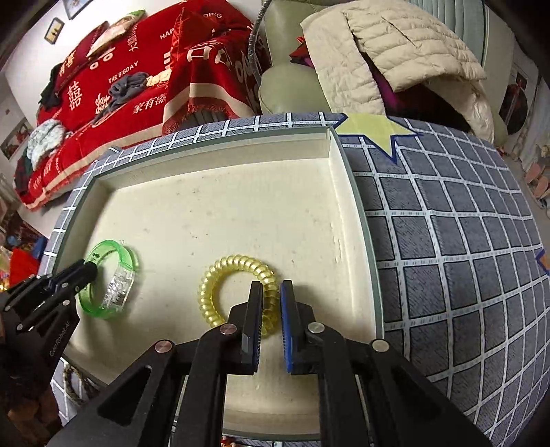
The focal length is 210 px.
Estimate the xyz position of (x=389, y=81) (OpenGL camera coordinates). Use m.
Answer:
(0.238, 0.305, -0.285)

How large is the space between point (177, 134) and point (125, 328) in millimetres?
247

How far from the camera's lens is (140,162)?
0.189 meters

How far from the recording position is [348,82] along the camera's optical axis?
1.110 feet

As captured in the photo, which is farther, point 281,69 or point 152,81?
point 152,81

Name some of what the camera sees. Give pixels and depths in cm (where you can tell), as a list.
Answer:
- yellow spiral hair tie (237, 292)
- grey checked cloth (447, 257): 12.0 cm

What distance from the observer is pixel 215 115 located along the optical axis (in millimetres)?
729

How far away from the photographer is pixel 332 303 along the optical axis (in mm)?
123

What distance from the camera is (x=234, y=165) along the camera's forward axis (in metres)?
0.195

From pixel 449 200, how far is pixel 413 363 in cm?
14.7

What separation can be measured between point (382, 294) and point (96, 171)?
0.433 meters

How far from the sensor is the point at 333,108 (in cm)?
35.8

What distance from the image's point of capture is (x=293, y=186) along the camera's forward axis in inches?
6.79

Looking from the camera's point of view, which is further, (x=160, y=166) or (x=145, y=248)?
(x=160, y=166)

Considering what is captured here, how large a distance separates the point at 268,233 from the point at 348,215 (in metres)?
0.058

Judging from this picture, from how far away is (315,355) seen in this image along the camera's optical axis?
6.4 cm

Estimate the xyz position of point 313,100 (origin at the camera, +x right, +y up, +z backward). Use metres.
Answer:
(0.094, 0.283, -0.375)

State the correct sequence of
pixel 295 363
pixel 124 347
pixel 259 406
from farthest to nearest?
1. pixel 124 347
2. pixel 259 406
3. pixel 295 363
